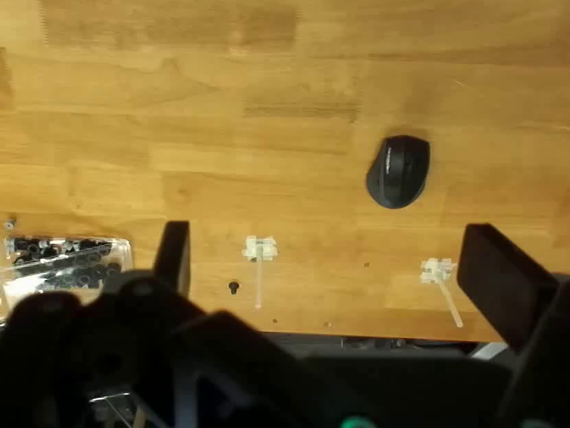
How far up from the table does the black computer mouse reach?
Approximately 2.8 centimeters
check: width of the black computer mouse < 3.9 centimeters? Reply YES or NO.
NO
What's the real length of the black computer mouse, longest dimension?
Approximately 9.3 centimeters
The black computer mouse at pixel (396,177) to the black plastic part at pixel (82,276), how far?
Approximately 44.9 centimeters
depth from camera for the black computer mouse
Approximately 60.4 centimeters
